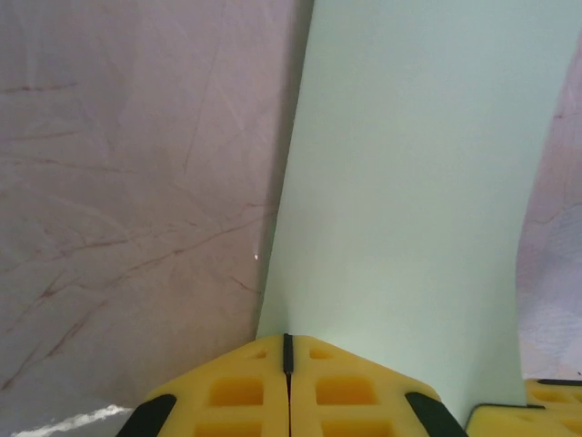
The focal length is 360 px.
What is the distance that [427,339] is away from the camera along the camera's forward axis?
0.14 metres

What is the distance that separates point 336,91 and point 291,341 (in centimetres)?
5.7

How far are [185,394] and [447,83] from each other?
98 millimetres

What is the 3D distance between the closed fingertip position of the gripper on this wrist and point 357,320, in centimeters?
2.7

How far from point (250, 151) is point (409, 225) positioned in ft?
0.20

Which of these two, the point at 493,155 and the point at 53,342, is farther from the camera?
the point at 493,155

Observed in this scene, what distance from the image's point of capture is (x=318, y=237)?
0.09 metres

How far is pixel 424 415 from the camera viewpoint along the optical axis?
0.06m

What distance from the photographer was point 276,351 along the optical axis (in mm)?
80

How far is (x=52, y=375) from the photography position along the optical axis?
0.215 ft

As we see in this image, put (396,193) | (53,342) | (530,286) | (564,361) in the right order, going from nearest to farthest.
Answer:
1. (53,342)
2. (396,193)
3. (530,286)
4. (564,361)

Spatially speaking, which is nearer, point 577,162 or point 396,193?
point 396,193

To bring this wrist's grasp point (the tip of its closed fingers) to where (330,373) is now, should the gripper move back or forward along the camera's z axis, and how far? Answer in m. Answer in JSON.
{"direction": "back", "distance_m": 0.022}

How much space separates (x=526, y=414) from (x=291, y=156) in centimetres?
11.6

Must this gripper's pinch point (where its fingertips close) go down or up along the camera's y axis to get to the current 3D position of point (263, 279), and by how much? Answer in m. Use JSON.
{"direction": "up", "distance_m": 0.021}

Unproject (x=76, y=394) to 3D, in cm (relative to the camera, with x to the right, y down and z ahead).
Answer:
(-4.1, 3.5, 7.0)

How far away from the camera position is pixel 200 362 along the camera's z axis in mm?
84

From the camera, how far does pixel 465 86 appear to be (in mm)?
101

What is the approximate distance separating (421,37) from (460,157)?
1.63 inches

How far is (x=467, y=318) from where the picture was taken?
154 millimetres

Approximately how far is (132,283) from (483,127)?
11.0cm

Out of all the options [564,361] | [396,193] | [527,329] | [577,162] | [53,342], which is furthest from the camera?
[564,361]

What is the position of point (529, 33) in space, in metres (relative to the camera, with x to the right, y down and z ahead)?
(0.076, -0.058, 0.110)

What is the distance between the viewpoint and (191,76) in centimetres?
6.0

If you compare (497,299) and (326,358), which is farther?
(497,299)

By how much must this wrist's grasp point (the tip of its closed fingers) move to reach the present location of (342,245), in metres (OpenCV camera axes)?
(0.014, -0.028, 0.001)

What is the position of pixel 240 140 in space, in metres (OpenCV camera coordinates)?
(-0.009, -0.015, 0.069)
